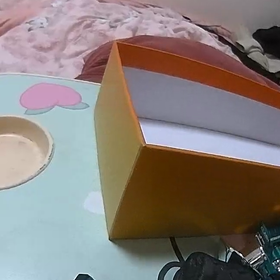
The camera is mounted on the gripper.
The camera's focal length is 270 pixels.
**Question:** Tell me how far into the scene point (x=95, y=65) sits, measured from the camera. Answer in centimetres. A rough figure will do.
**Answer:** Roughly 31 cm.

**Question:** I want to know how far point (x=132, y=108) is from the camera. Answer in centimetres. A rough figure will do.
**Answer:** It's about 13 cm away.

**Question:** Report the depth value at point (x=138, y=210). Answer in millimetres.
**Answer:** 130 mm, roughly.

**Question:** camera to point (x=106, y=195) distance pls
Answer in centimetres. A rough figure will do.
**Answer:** It's 15 cm away.

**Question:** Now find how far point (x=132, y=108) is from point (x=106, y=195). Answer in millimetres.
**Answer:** I'd say 53 mm.

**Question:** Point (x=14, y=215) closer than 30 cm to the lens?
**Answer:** yes

